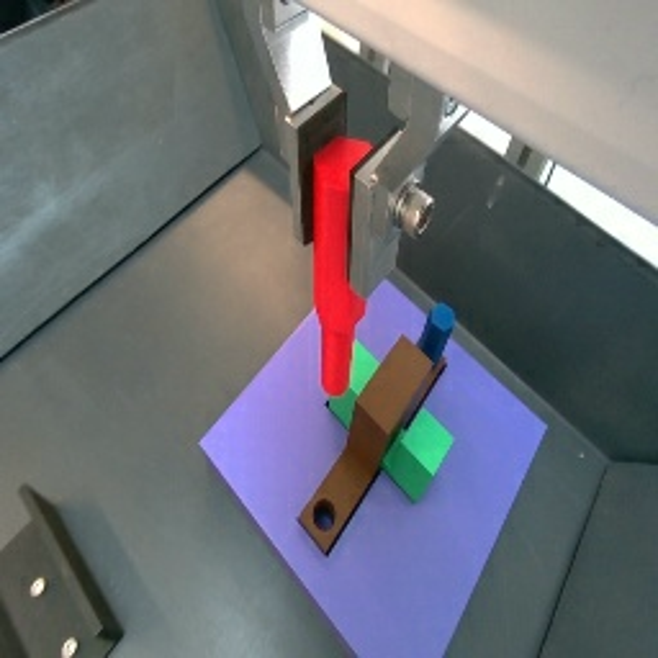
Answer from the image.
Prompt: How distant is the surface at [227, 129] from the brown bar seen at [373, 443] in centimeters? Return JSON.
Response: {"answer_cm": 42.2}

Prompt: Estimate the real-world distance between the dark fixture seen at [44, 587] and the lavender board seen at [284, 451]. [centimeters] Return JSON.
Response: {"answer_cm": 22.1}

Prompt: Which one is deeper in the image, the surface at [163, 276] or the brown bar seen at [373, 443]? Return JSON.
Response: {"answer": "surface at [163, 276]"}

